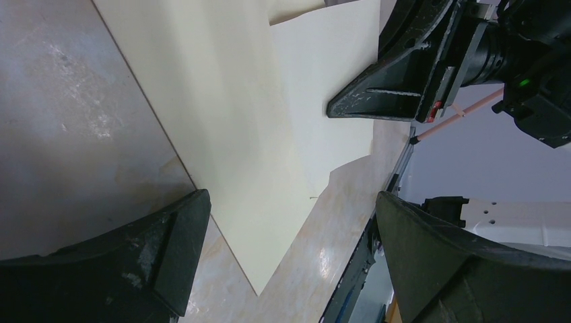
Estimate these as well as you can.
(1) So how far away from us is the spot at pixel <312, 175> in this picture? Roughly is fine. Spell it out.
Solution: Two hundred sixty-nine millimetres
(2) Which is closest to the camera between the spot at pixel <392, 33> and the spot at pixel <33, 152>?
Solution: The spot at pixel <33, 152>
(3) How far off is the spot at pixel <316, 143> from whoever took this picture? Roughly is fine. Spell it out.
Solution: Two hundred fifty-seven millimetres
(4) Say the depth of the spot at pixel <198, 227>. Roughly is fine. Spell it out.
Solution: One hundred thirty-four millimetres
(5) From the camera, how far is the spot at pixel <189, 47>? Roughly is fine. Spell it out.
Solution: One hundred thirty millimetres
